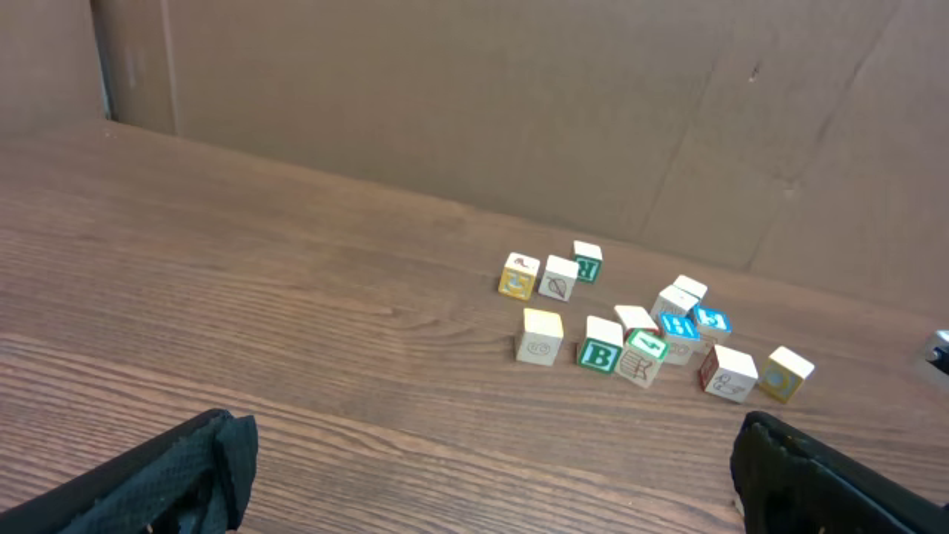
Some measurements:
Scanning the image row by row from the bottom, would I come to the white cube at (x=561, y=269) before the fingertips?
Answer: no
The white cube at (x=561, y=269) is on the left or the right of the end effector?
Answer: right
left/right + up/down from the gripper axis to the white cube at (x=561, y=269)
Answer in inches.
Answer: 3.2 in to the right, 5.2 in down
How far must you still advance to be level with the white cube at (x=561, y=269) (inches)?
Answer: 13.5 in
